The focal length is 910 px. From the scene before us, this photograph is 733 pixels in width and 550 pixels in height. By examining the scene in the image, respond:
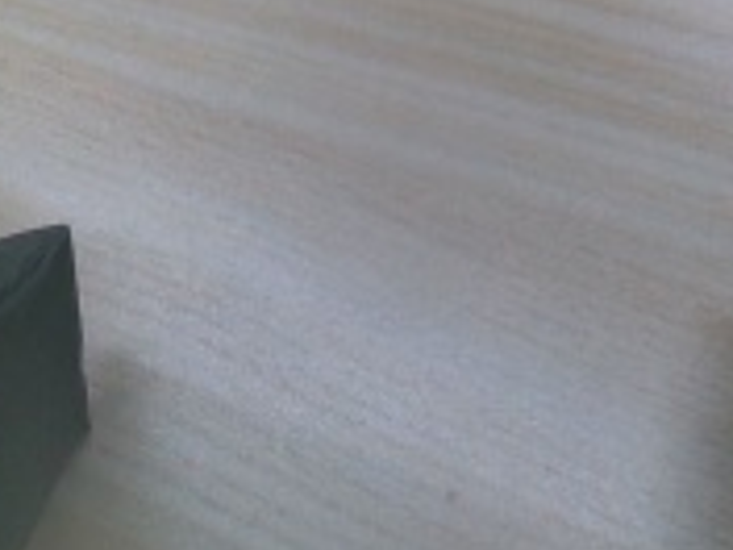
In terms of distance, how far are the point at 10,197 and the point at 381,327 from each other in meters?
0.053

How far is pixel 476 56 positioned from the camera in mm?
131

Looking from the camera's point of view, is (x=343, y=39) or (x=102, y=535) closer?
(x=102, y=535)

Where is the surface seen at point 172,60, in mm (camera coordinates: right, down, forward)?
(-28, -31, 130)

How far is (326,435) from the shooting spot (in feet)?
0.352

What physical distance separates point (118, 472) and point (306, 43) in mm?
66

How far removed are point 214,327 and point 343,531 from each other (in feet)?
0.096

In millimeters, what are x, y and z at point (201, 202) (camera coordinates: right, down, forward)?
(-22, -10, 120)

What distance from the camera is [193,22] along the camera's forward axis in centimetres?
13.3

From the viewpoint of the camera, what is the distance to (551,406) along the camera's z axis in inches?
4.29

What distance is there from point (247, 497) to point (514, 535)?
30 millimetres

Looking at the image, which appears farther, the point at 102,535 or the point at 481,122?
the point at 481,122

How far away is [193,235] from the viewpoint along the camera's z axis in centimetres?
11.8

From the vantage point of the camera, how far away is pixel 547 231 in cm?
11.9

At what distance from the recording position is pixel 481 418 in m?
0.108

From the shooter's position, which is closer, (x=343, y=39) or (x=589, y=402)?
(x=589, y=402)

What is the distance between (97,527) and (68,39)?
0.071m

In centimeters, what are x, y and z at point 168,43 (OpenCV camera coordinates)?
(-2.9, -3.4, 13.1)

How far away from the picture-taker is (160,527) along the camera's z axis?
0.103 m

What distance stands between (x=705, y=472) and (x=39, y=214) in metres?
0.089

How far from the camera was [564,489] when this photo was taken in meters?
0.105
